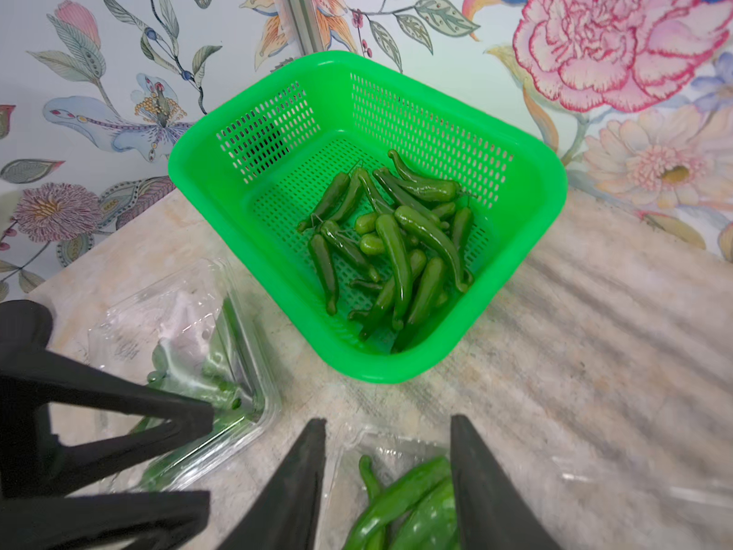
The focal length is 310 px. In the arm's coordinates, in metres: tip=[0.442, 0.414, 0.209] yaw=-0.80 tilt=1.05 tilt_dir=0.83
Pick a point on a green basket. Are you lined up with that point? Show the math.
Green basket: at (424, 123)
Going straight down, the gripper lands at: (413, 465)
Offset right in the picture ≈ 0.028 m
Offset up in the picture ≈ 0.316 m
Picture right, in the arm's axes = (cos(yaw), sin(yaw)) = (cos(-0.80), sin(-0.80)) = (0.697, -0.717)
Picture up, in the arm's axes = (-sin(yaw), cos(yaw)) = (0.717, 0.697)
Move = offset right · picture right + offset up · picture up = 0.028 · (0.697, -0.717) + 0.316 · (0.717, 0.697) = (0.246, 0.200) m
Target = tip + move = (0.442, 0.414) + (0.246, 0.200) = (0.688, 0.614) m
Length of the move = √(0.246² + 0.200²) = 0.317 m
Lined up (within 0.02 m)? 0.317 ≥ 0.02, so no
